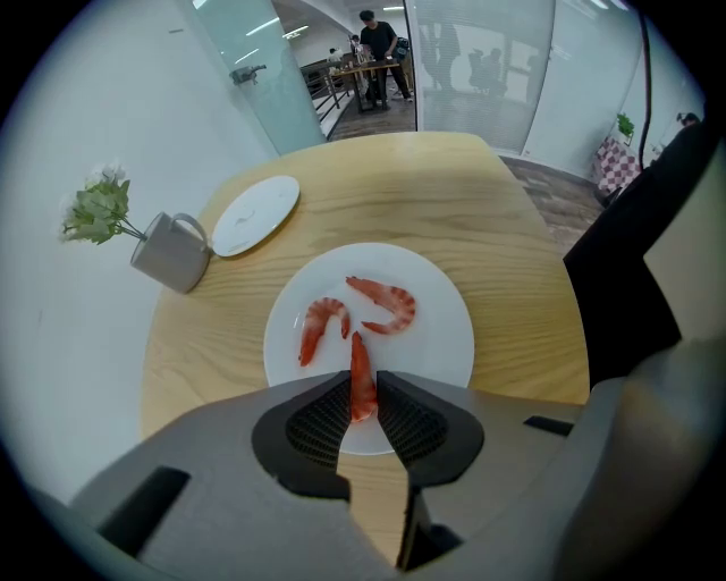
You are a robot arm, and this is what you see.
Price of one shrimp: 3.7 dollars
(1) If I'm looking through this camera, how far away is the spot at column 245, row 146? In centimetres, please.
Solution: about 60.4 cm
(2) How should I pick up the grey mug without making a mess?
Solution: Keep it upright, holding the handle.
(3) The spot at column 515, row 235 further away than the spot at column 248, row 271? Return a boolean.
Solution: false
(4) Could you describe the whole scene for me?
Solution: A two-fingered gripper is holding a shrimp over a white plate on a light wooden table, and two more shrimp lie on that plate. A smaller white plate and a grey mug with white flowers sit to the left. Beyond the table are glass panels and a doorway, through which a person in dark clothes stands by another table.
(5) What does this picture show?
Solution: A gripper reaches over a wooden table set with plates and a grey mug, with an office-like room in the background.
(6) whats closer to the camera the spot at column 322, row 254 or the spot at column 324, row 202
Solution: the spot at column 322, row 254
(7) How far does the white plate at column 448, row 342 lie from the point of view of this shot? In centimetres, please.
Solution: about 10.9 cm
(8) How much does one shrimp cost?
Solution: 3.7 dollars
